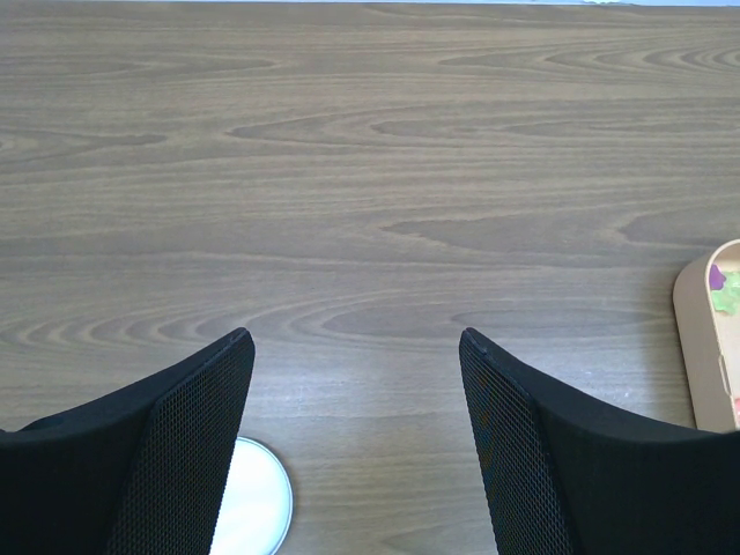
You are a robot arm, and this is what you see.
To line up with the white round disc located at <256, 513>, the gripper must shift left.
To center on the beige tray located at <710, 332>, the arm must translate right.
Moving straight along its axis, the tool tip reaches the level of the beige tray located at <710, 332> after 0.084m.
